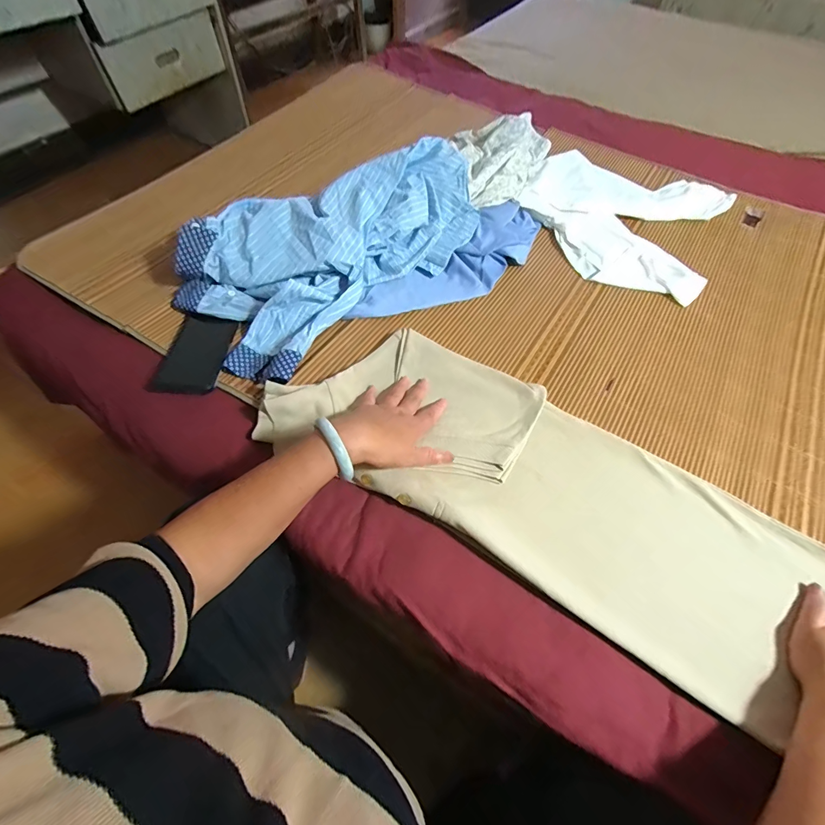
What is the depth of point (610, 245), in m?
0.773
